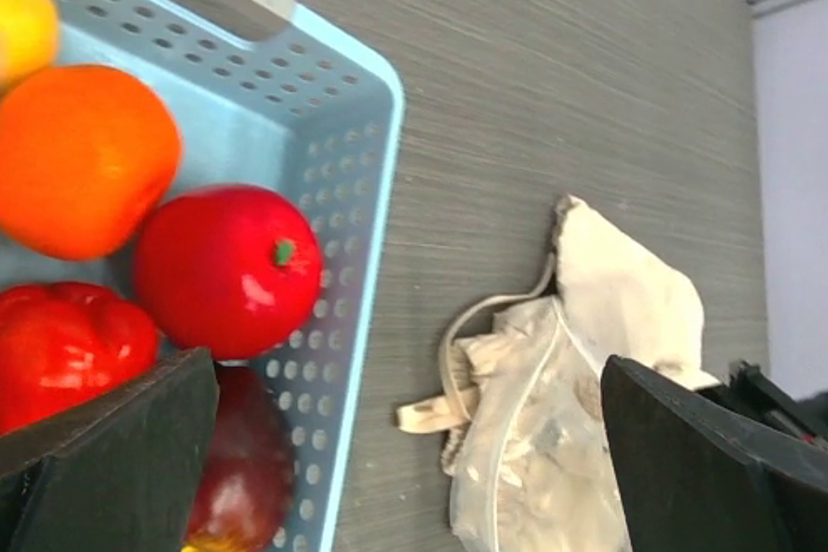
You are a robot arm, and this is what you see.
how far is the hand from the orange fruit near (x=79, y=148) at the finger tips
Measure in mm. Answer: 157 millimetres.
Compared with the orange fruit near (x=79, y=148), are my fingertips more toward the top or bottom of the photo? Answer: Bottom.
